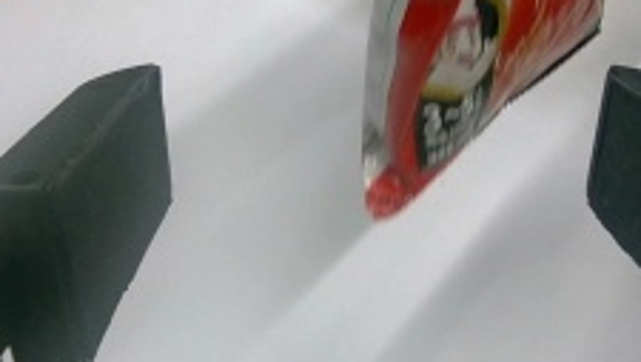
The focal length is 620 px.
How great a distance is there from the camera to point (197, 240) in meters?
0.302

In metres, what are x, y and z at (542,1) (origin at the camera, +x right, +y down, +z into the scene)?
(0.080, -0.064, 0.213)

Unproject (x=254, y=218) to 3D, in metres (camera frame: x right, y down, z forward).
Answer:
(-0.032, 0.018, 0.311)

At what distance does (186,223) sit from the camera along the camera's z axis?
1.006 ft

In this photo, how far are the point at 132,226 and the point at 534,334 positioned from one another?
23.2 cm

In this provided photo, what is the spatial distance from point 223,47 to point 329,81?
0.072 m

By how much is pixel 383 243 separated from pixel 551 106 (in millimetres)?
146

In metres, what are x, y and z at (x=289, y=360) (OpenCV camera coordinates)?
(-0.013, 0.075, 0.269)

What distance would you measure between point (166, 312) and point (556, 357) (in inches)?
6.78

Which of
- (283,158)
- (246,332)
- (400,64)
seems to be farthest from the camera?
(283,158)

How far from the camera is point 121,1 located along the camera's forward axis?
16.09 inches

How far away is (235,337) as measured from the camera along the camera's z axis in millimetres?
274

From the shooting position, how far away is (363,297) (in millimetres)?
288

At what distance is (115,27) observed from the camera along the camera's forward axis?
0.393 meters

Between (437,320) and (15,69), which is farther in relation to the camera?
(15,69)

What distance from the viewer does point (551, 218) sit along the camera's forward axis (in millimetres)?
319

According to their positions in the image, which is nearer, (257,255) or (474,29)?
(474,29)

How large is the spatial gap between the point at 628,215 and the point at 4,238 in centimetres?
8.6

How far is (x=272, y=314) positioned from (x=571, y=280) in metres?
0.143

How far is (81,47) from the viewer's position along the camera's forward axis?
380 mm

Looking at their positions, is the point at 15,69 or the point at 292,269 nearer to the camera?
the point at 292,269

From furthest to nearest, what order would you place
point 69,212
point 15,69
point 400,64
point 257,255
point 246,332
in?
point 15,69, point 257,255, point 246,332, point 400,64, point 69,212

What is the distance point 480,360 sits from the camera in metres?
0.272
